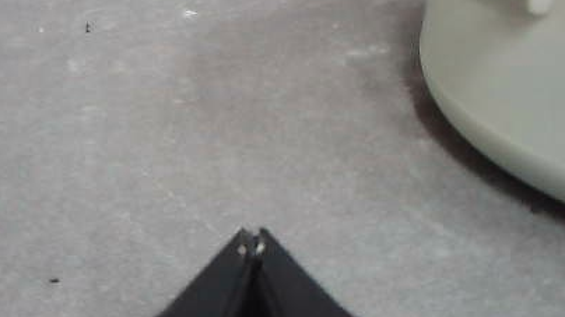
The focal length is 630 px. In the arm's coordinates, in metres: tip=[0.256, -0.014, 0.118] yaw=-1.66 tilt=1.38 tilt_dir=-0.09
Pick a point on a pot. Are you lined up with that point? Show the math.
Pot: at (555, 95)
Going straight down, the gripper lands: below the image
Error right in the image ~ 0.121 m
Error up in the image ~ 0.123 m
Image right, in the arm's axes = (cos(yaw), sin(yaw)) = (cos(-1.66), sin(-1.66)) = (-0.089, -0.996)
Image up, in the arm's axes = (-sin(yaw), cos(yaw)) = (0.996, -0.089)
Move = error right * image right + error up * image up = 0.121 * (-0.089, -0.996) + 0.123 * (0.996, -0.089) = (0.112, -0.131) m
New position = tip + move = (0.256, -0.014) + (0.112, -0.131) = (0.368, -0.145) m
Length of the move = sqrt(0.112**2 + (-0.131)**2) = 0.172 m
Lined up (within 0.02 m)? 0.172 >= 0.02, so no
